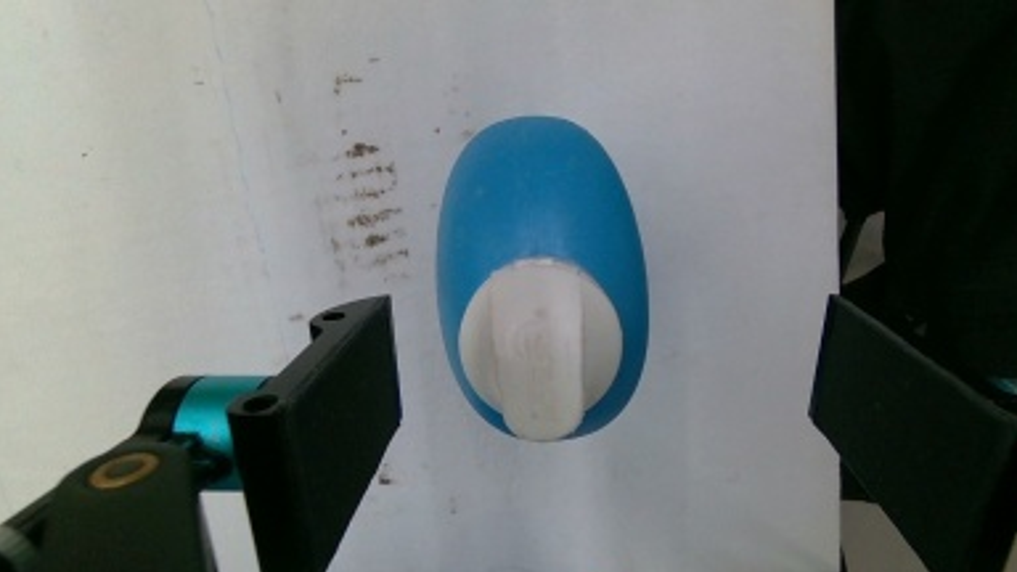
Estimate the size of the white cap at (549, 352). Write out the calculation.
Physical span: about 3.2 cm
Opposite edges: (482, 285), (596, 399)
Span in pixels = sqrt((596 - 482)^2 + (399 - 285)^2) = 161 px
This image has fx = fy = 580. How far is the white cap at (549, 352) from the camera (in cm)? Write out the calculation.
Distance = focal length * physical span / span in pixels = 580 * 3.2 / 161 = 11.5 cm
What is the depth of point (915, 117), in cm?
33.3
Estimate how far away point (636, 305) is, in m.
0.134
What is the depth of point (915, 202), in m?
0.347
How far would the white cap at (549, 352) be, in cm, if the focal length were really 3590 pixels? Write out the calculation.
Distance = focal length * physical span / span in pixels = 3590 * 3.2 / 161 = 71.4 cm
